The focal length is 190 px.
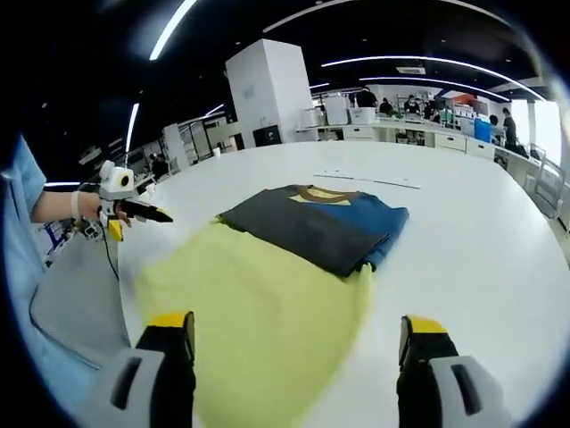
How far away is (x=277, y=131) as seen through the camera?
2585 millimetres

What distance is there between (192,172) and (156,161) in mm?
4347

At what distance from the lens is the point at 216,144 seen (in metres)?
5.42

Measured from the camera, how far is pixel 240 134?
10.706 feet

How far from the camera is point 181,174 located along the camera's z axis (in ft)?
4.31

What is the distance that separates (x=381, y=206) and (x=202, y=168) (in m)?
1.24

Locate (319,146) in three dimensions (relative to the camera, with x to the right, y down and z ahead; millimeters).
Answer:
(176, -349, 921)

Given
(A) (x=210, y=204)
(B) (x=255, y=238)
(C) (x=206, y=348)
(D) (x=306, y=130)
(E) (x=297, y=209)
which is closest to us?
(C) (x=206, y=348)

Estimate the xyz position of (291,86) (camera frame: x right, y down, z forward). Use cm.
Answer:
(7.1, -209.8, 256.6)

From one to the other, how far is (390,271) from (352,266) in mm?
47

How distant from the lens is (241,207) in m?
0.41

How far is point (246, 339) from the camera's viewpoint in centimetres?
14.9

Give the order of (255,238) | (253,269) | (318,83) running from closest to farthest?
(253,269) → (255,238) → (318,83)

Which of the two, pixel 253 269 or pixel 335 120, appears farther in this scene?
pixel 335 120

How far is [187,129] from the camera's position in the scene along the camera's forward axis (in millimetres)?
5051

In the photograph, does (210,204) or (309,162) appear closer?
(210,204)

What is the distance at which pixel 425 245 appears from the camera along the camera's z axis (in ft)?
0.66

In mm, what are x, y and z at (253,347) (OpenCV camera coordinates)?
(-31, 122, 141)

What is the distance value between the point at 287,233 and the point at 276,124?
107.42 inches

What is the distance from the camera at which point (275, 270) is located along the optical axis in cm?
22.9

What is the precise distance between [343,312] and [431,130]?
2.45 m

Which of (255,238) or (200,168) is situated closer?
(255,238)

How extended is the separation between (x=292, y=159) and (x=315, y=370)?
0.75 meters
